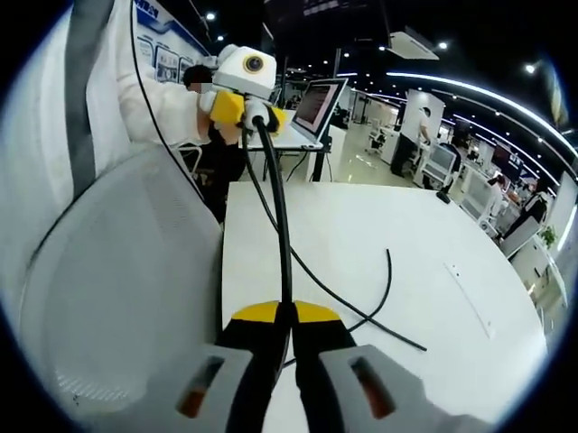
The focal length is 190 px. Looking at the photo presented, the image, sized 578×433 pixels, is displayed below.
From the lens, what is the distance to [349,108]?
4.814 meters

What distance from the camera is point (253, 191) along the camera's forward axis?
0.587m

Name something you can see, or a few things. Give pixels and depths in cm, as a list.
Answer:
- open laptop (316, 107): 60.1 cm

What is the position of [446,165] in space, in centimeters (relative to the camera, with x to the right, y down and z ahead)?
(221.1, -73.5, 191.9)

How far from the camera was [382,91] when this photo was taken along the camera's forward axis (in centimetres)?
425.0

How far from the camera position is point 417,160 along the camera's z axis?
2897 millimetres

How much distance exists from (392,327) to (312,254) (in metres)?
0.227

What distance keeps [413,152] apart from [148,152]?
3892 mm

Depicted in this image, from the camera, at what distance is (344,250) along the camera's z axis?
1.386ft

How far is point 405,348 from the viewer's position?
0.741 ft

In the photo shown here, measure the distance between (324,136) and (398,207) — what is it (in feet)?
1.303

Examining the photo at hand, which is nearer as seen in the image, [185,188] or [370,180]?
[185,188]

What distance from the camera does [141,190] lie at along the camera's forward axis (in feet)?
0.687

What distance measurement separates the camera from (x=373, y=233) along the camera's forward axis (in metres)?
0.486

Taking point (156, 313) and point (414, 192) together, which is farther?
point (414, 192)

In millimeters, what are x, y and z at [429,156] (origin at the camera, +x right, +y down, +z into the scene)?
(2063, -902, 2137)

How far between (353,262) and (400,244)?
182 millimetres
